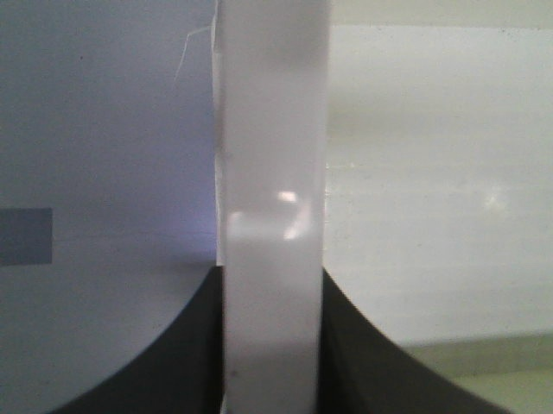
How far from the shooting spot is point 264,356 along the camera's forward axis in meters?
0.087

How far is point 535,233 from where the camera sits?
31.2 centimetres

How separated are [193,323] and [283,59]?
0.057 m

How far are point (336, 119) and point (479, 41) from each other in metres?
0.117

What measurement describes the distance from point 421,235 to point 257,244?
0.798ft

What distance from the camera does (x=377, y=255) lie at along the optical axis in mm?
294

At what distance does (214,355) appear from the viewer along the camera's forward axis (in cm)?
8.8

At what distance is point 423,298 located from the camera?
29.7 centimetres

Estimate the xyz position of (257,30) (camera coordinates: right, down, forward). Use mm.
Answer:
(-2, -29, 79)

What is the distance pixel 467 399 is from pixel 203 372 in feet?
0.137

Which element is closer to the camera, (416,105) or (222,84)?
(222,84)

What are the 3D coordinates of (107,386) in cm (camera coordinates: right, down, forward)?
(-2.5, 3.2, 6.9)

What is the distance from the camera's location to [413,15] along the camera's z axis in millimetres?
279

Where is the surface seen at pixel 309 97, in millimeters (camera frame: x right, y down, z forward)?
(8, -17, 81)

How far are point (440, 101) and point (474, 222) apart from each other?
0.292ft

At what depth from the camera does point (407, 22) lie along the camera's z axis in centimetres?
29.1

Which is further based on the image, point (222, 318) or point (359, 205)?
point (359, 205)

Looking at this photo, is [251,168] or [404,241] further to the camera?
[404,241]

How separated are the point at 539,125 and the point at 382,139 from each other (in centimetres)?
11.8

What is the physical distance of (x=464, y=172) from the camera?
0.304m

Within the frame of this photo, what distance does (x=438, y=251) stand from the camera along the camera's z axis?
0.987 ft
